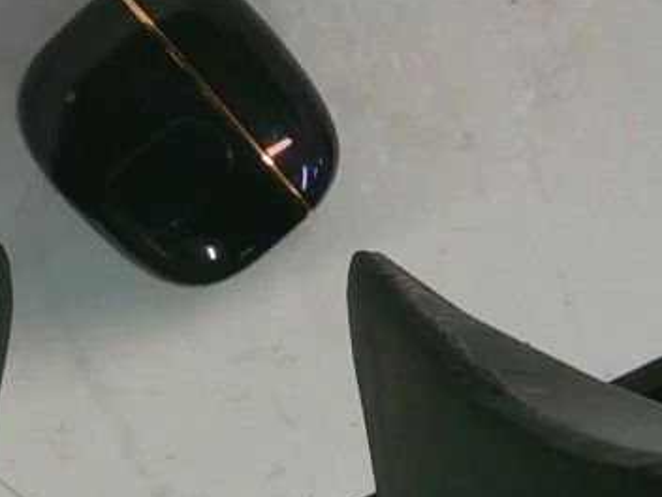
**Question:** Which sits further from the lens, the spot at (46,275) or the spot at (553,247)?
**Answer:** spot at (553,247)

**Question:** The spot at (59,89) — depth in centimetres?
**Answer:** 11.9

**Question:** How far does the spot at (267,226) lie from the point of view of this shot in centimetres?
**Answer:** 13.8

**Question:** What is the depth value of the spot at (0,330) in centimetres?
**Answer:** 14.1

**Question:** Estimate the distance from the camera to the spot at (597,337). (in centimetres)
**Answer:** 20.9

**Question:** How far is the spot at (450,450) from where the picture was taken in centimetres?
**Answer:** 9.9

**Question:** Could you work out the distance between the spot at (450,450) and the spot at (46,275) in centimetres?
**Answer:** 8.6

